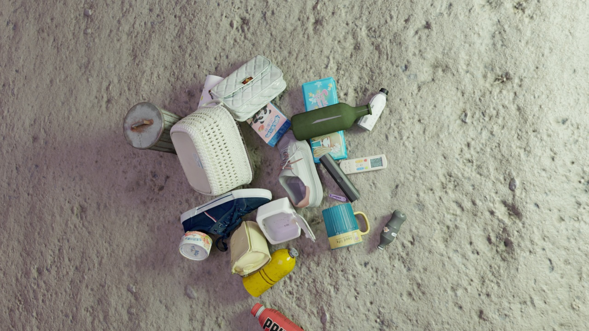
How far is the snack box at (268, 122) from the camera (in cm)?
119.0
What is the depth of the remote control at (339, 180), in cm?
112.5
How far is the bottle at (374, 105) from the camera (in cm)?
111.6
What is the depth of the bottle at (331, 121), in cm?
109.7
